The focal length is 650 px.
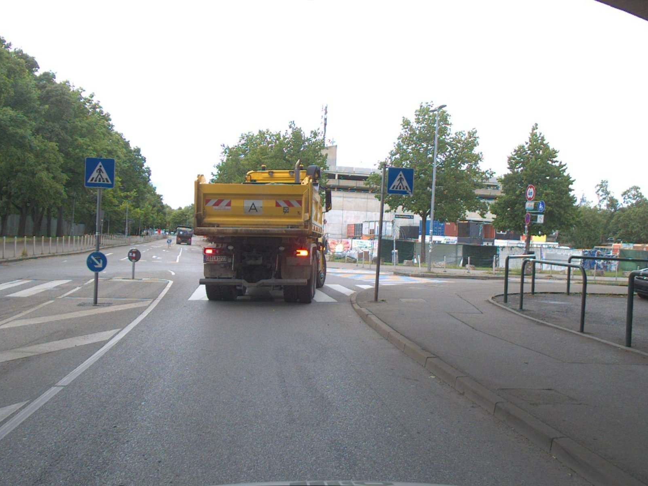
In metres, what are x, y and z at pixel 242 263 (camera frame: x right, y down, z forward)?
(-1.81, 0.44, 14.49)

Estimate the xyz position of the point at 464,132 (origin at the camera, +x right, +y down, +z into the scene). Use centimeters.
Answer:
(1002, -753, 4682)

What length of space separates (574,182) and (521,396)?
4514 cm

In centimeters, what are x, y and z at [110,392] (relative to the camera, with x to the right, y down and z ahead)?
(-202, 135, 616)

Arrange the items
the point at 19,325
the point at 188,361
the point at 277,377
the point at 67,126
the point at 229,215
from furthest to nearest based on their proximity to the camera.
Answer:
the point at 67,126
the point at 229,215
the point at 19,325
the point at 188,361
the point at 277,377

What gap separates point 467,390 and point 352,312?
6.47 m

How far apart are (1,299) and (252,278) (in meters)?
5.45

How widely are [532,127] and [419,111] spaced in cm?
885

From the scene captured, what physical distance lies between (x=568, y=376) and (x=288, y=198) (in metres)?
8.04

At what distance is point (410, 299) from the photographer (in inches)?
615

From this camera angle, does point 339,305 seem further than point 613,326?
Yes

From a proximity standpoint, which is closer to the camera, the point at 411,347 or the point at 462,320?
the point at 411,347

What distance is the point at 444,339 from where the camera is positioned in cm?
900

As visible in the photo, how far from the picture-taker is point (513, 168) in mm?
49640

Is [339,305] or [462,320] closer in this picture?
[462,320]

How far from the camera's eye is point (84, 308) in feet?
42.9

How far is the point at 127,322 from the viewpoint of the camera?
10.9m

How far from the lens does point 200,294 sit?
54.0 ft

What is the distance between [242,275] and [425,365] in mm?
7675

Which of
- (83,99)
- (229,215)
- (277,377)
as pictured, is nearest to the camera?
(277,377)

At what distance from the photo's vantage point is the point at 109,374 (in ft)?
22.8

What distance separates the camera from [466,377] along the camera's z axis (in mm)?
6650

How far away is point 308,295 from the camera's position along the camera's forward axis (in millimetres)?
14771
